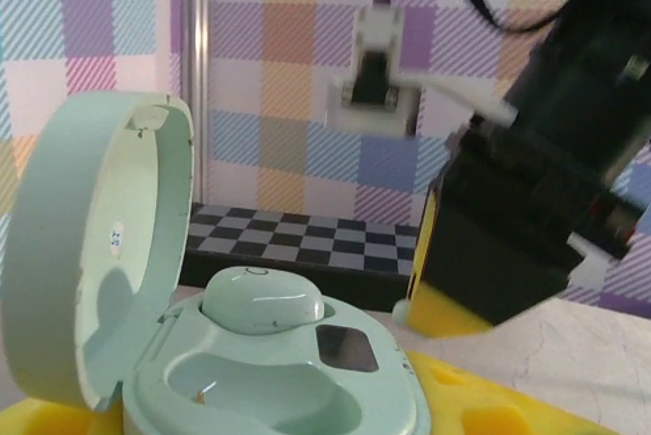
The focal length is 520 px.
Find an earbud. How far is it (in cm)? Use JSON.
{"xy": [248, 300], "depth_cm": 7.8}
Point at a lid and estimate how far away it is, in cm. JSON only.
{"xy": [53, 291], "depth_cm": 5.0}
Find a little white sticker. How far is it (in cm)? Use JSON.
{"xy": [117, 234], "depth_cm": 7.8}
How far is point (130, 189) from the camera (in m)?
0.081
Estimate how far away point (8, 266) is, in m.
0.051
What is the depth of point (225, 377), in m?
0.063
